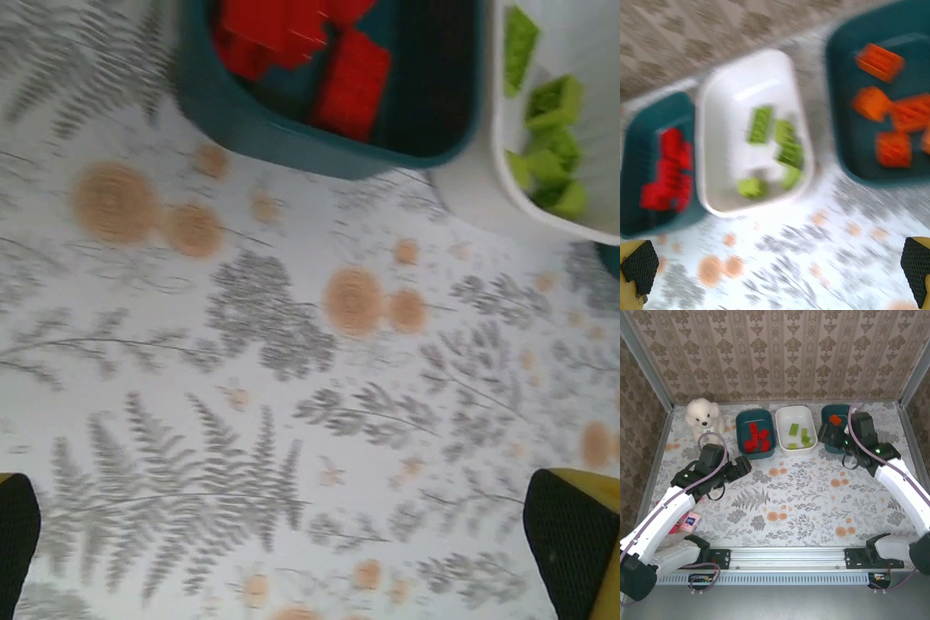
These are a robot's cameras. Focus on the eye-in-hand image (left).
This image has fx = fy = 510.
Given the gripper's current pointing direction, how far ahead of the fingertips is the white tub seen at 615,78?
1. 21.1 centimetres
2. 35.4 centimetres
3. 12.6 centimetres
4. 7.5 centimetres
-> 2
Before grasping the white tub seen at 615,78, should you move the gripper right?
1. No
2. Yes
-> 2
